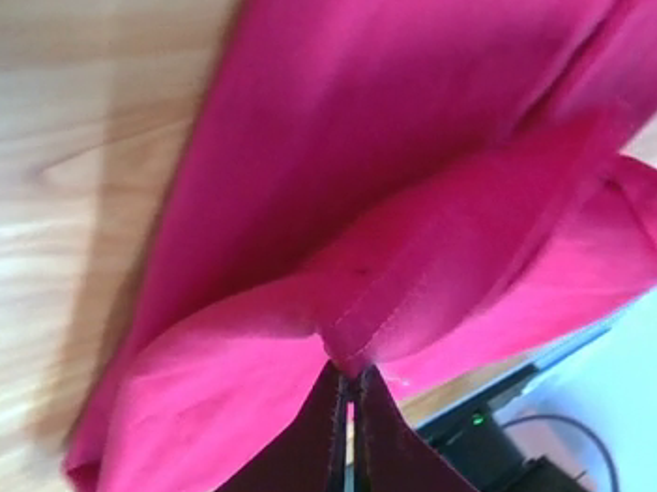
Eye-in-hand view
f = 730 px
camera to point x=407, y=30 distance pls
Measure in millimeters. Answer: 174 millimeters.
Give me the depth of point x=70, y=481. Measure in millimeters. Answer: 245 millimeters.
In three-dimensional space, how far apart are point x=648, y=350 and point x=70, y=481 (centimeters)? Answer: 74.8 centimeters.
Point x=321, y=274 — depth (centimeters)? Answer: 17.7 centimeters.
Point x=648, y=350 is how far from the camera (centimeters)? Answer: 83.2 centimeters.
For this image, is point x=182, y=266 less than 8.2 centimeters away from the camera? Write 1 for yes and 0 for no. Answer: 0
